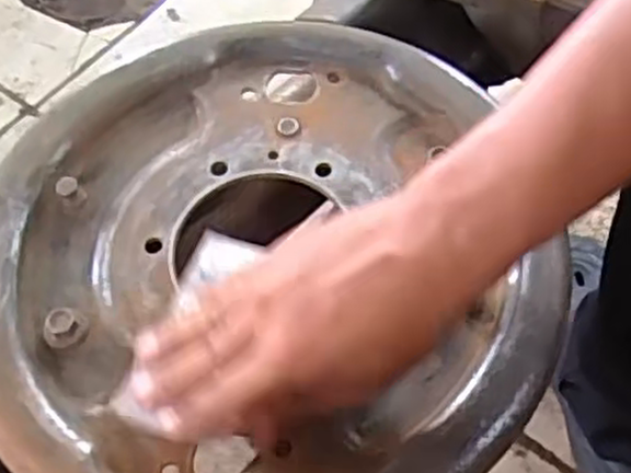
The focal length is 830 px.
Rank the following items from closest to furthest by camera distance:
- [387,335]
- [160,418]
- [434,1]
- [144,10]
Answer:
[387,335] < [160,418] < [434,1] < [144,10]

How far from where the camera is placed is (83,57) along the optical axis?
3.314 feet

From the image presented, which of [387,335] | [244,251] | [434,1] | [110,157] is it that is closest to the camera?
[387,335]

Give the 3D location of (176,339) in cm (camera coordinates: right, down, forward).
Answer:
(-6.3, 4.8, 38.5)

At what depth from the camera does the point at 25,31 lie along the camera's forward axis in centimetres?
102.3

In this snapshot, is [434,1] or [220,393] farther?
[434,1]

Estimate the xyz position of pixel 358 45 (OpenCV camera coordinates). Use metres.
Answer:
(0.025, -0.112, 0.483)

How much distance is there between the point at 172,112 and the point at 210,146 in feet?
0.122

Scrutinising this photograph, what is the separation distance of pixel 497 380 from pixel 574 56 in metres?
0.147

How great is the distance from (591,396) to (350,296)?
1.156 feet

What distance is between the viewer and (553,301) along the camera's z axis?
0.392 meters

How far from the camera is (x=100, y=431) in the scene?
0.381 meters

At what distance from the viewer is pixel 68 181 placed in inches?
17.32

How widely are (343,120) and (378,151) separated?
29mm

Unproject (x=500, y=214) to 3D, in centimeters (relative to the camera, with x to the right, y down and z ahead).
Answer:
(7.2, -0.9, 32.1)

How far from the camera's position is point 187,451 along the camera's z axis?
38.0cm

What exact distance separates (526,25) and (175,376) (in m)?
0.311

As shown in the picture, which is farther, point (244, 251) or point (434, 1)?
point (434, 1)

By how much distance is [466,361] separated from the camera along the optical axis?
15.42 inches

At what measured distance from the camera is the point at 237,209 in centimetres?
49.1

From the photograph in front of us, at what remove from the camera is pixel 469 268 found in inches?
12.78

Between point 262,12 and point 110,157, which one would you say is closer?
point 110,157

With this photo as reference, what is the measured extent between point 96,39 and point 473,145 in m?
0.792
